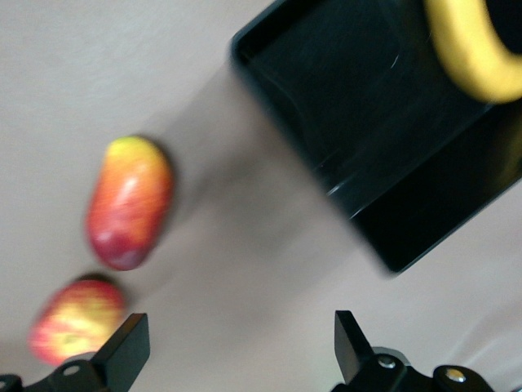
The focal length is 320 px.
tool tip to the banana near (475,59), distance please
The gap is 32 cm.

Are the gripper fingertips closer than 30 cm to the oblong red-yellow mango-like fruit near (133,192)? Answer yes or no.
Yes

distance left right from fingers to the small red-and-yellow apple near (82,314)?
Roughly 15 cm left for the small red-and-yellow apple near (82,314).

Along the gripper's pointing direction, how far is the fingertip plane from the small red-and-yellow apple near (82,314)?
11 cm ahead.

